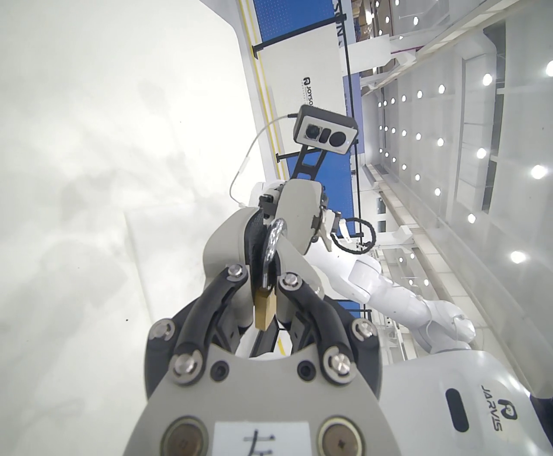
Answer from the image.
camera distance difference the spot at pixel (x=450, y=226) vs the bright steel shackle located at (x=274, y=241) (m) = 4.24
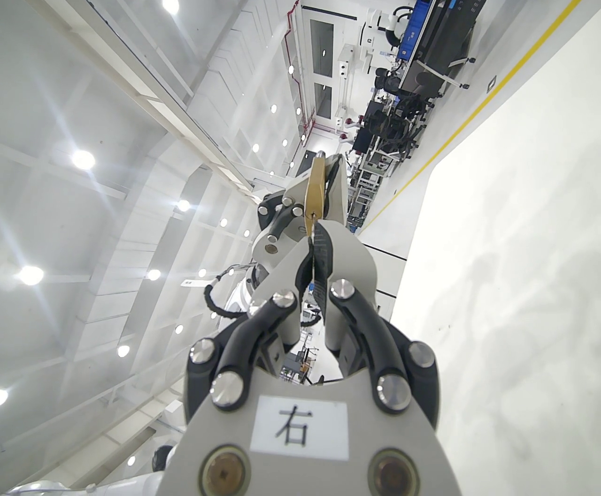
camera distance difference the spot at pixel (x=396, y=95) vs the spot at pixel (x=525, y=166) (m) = 3.75
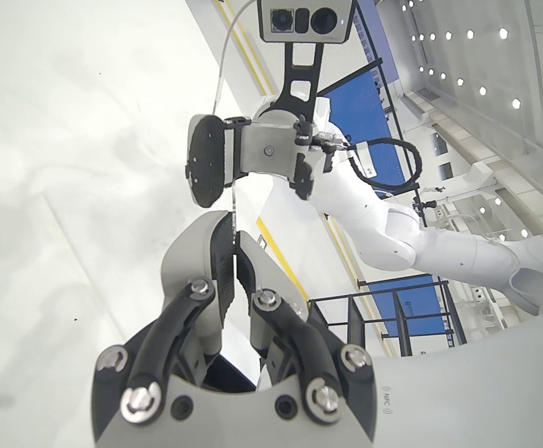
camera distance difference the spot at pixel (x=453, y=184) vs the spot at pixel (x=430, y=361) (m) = 4.66
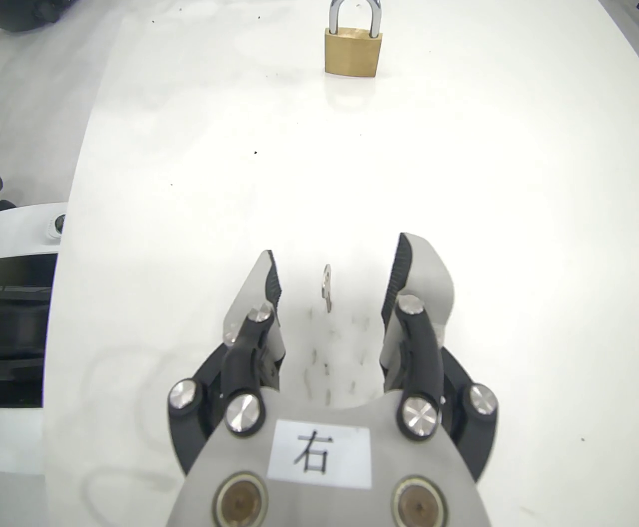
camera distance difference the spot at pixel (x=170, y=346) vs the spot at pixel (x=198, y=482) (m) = 0.10
